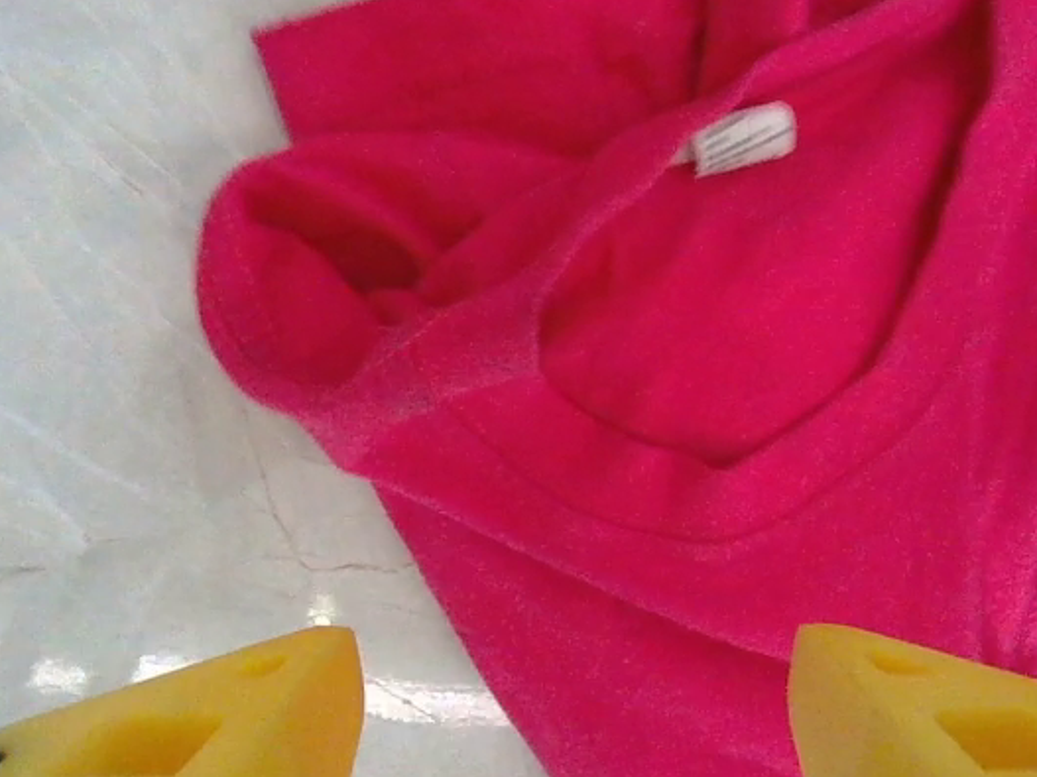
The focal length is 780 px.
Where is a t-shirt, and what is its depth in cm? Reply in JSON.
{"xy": [778, 333], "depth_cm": 18.8}
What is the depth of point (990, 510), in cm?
22.9
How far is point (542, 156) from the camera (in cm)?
18.1
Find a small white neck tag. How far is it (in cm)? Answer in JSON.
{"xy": [746, 136], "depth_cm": 18.3}
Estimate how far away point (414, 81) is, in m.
0.177
